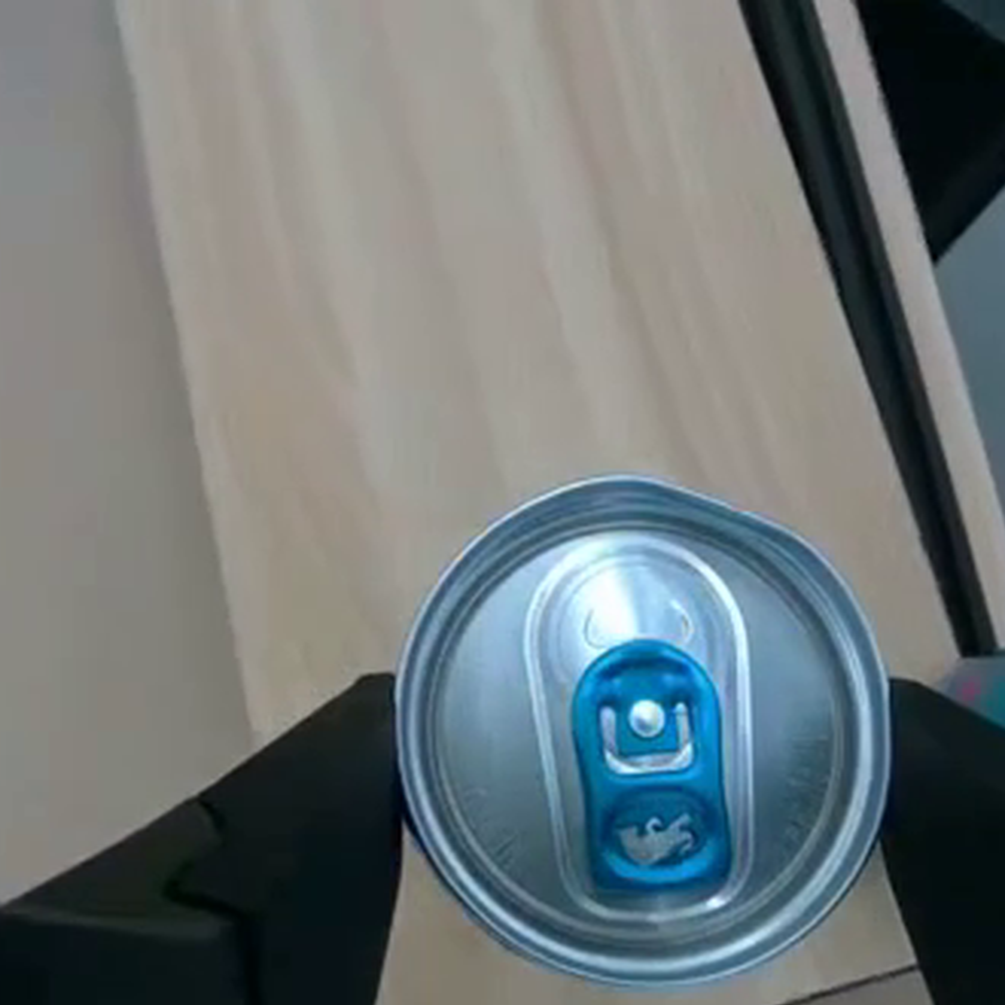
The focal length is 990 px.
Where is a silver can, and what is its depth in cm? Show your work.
Location: (641, 695)
Edges: (642, 479), (642, 985)
Size in the image = 985 - 479 = 506 px
Actual size ≈ 5.0 cm
Distance = focal length × actual size / size in the image = 990 × 5.0 / 506 = 9.8 cm
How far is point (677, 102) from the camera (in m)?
0.33
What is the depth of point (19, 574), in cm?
30.5
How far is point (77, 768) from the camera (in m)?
0.29
